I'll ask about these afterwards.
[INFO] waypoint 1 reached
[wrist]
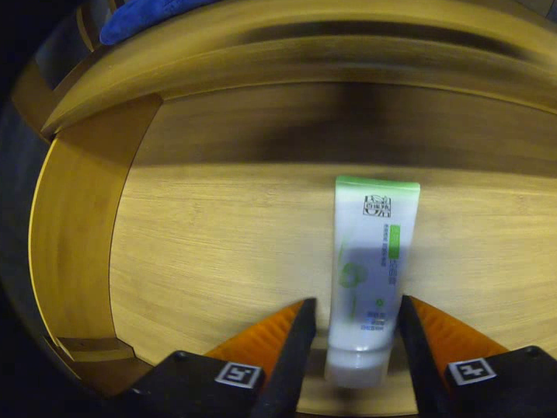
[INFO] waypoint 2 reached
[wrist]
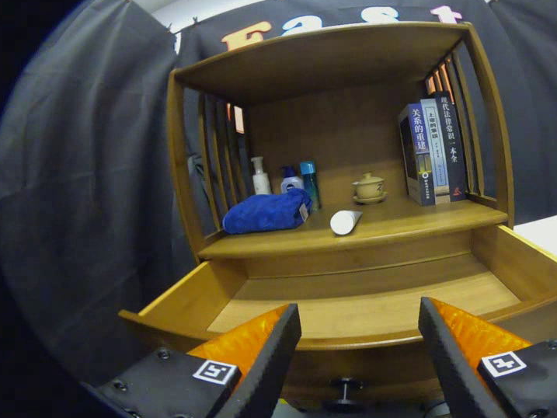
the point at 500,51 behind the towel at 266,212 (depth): 0.209 m.
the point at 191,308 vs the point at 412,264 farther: The point at 412,264.
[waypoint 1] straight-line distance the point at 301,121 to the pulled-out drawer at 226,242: 0.116 m.
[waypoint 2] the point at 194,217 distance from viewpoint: 0.498 m.
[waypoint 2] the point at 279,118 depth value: 0.777 m.
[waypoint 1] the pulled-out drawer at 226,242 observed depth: 0.178 m.
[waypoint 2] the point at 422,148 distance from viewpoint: 0.467 m.
